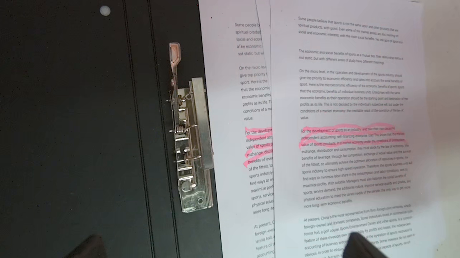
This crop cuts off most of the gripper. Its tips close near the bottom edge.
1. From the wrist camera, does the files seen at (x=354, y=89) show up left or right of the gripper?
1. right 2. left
1. right
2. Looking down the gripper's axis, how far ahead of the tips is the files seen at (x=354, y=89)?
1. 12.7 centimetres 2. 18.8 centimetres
2. 18.8 centimetres
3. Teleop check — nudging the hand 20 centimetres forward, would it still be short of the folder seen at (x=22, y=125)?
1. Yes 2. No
2. No
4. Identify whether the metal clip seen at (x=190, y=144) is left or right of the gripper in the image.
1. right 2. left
2. left
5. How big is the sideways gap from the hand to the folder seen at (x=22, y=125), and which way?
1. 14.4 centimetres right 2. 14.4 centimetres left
2. 14.4 centimetres left
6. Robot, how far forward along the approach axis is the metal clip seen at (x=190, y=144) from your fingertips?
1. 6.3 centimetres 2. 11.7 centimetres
2. 11.7 centimetres
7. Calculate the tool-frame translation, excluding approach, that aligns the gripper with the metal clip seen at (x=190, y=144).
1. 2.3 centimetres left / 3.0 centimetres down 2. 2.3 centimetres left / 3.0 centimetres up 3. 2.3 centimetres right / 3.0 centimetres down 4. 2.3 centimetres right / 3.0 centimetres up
1. 2.3 centimetres left / 3.0 centimetres down
